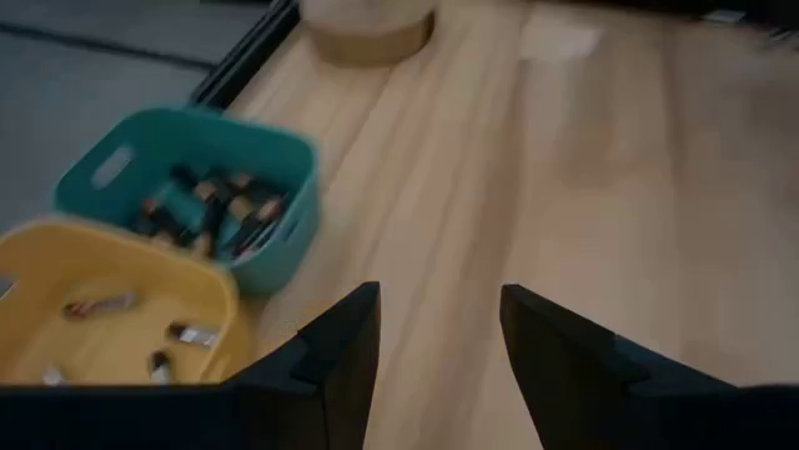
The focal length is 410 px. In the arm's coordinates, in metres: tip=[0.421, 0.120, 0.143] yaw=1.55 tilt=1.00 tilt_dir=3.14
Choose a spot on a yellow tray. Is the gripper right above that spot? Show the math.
Yellow tray: at (70, 261)
Where the gripper would land: (428, 419)
Gap right in the image ~ -0.220 m
Gap up in the image ~ 0.082 m
Image right, in the arm's axes = (cos(yaw), sin(yaw)) = (cos(1.55), sin(1.55)) = (0.021, 1.000)
Image up, in the arm's axes = (-sin(yaw), cos(yaw)) = (-1.000, 0.021)
Move = gap right * image right + gap up * image up = -0.220 * (0.021, 1.000) + 0.082 * (-1.000, 0.021) = (-0.087, -0.218) m
Target = tip + move = (0.421, 0.120) + (-0.087, -0.218) = (0.334, -0.098) m
Length of the move = sqrt((-0.087)**2 + (-0.218)**2) = 0.235 m
Lined up (within 0.02 m)? 0.235 >= 0.02, so no
